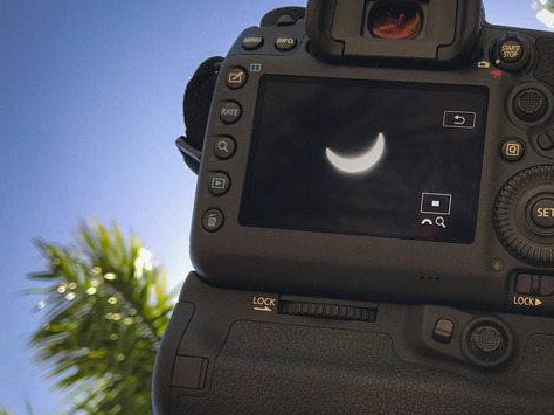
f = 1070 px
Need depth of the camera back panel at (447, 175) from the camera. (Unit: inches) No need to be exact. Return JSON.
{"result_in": 13}
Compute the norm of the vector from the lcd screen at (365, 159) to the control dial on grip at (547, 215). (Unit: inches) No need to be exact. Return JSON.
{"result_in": 2}
